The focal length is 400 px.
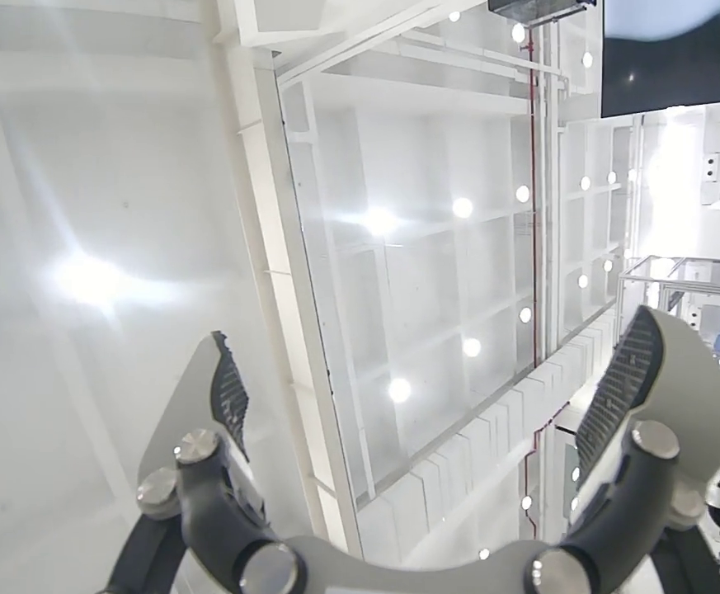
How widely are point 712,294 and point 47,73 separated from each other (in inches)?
224.17

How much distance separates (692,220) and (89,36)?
28.371 feet

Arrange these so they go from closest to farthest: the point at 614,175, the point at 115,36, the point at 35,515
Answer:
the point at 35,515
the point at 115,36
the point at 614,175

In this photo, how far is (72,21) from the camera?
359.4 centimetres

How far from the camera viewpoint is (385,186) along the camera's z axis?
458.6 cm

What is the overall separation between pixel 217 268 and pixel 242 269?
25.2 centimetres

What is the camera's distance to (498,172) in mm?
5625

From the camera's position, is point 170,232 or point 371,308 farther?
point 371,308

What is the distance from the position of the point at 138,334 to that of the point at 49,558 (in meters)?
2.025

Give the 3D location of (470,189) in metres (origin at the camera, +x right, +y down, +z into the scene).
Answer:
(1.561, -1.517, 5.320)

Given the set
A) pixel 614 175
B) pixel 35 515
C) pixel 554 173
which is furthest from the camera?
pixel 614 175

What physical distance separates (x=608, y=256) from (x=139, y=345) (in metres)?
7.792

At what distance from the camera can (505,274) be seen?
19.649 feet

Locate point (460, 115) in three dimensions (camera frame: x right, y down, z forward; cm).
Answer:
(137.4, -245.6, 514.9)

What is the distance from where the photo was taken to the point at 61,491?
3373 mm

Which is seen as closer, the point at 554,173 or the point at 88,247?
the point at 88,247

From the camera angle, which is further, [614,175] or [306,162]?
[614,175]

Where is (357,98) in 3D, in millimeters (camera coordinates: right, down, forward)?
(3, -2184, 4314)

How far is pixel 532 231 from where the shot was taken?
623.6cm

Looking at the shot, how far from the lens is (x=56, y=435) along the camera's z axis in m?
3.362

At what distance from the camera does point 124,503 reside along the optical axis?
362.7cm

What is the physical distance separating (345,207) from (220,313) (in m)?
1.724

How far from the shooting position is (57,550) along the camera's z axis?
10.959ft
